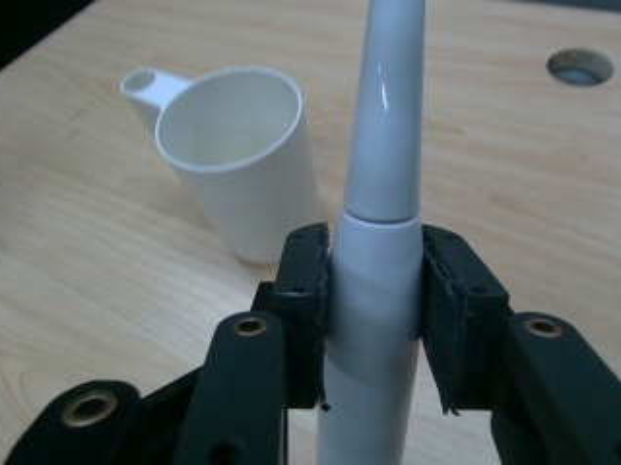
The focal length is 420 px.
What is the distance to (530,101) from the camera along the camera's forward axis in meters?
0.314

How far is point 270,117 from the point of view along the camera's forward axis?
252mm

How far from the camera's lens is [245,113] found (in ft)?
0.829

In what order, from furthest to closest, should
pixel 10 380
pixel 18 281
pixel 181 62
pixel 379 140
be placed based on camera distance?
1. pixel 181 62
2. pixel 18 281
3. pixel 10 380
4. pixel 379 140

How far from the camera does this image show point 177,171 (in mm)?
208

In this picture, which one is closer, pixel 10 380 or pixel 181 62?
pixel 10 380

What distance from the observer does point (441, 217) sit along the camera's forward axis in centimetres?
27.1

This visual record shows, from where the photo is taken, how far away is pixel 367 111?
0.263 ft

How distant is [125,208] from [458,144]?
0.832 feet

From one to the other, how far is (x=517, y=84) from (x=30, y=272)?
392mm

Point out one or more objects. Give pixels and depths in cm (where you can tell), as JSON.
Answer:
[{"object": "toothbrush", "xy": [381, 194], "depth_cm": 8.2}, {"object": "cup", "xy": [235, 154]}]

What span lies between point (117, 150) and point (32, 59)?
0.717ft

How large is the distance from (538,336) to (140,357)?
0.792ft

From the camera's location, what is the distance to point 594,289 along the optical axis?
22.6 cm

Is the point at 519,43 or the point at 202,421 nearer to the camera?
the point at 202,421

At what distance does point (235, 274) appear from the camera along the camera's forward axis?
276mm

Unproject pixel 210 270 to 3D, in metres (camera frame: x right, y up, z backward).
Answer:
(-0.065, -0.025, -0.281)

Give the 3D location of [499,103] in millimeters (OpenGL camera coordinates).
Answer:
(147, 100, -319)
